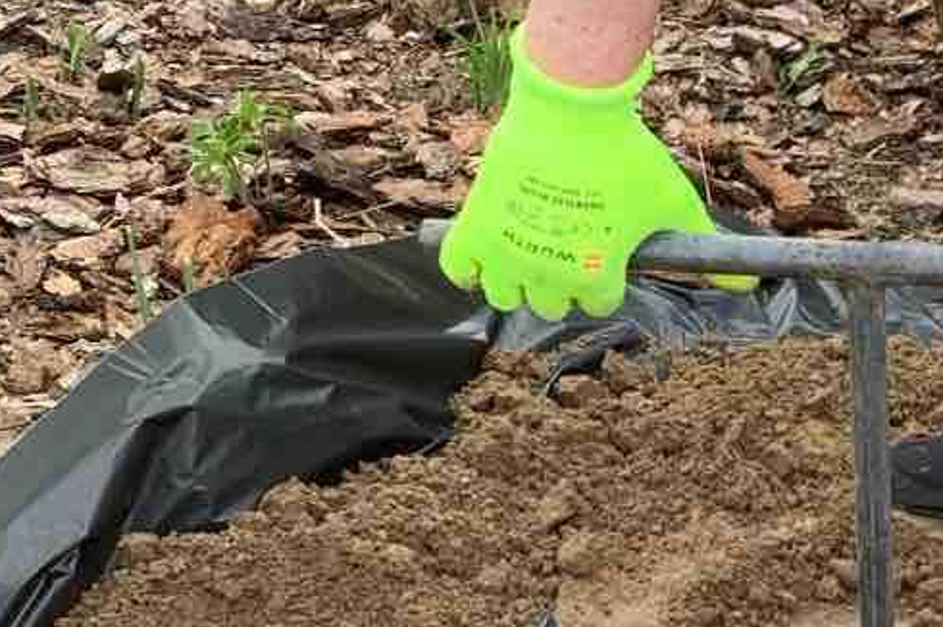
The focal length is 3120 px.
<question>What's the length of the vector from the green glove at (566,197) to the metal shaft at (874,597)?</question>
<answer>roughly 0.3 m</answer>
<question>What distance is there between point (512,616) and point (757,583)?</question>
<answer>roughly 0.2 m</answer>
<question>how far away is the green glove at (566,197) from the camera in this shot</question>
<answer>roughly 2.0 m</answer>
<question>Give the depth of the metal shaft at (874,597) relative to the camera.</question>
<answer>roughly 2.0 m</answer>
